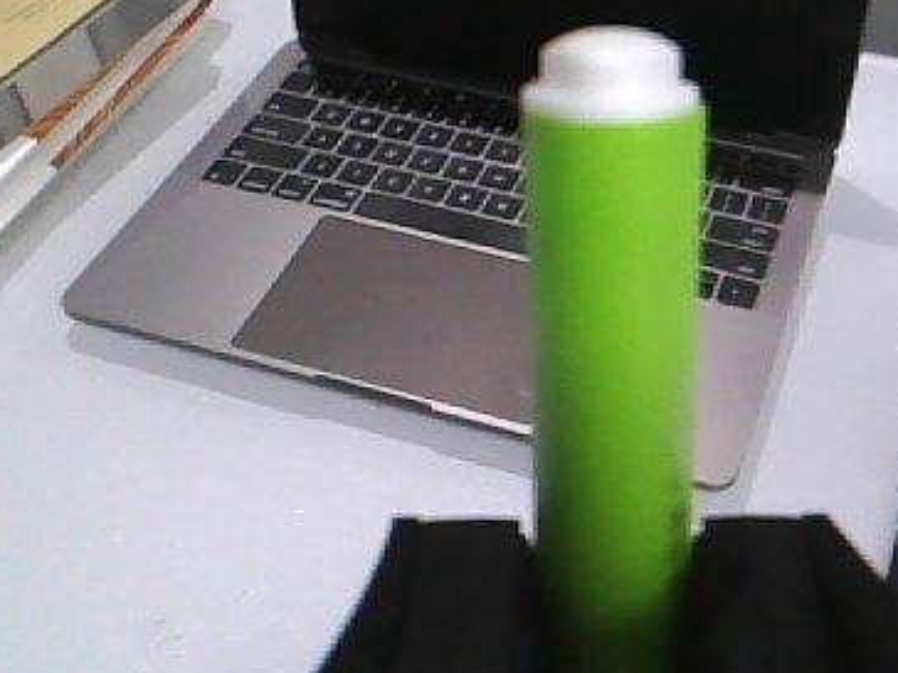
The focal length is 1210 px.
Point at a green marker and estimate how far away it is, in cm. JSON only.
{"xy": [613, 119], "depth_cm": 8.9}
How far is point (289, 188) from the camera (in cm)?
57.9
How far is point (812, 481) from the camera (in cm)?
47.5
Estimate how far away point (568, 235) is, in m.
0.09
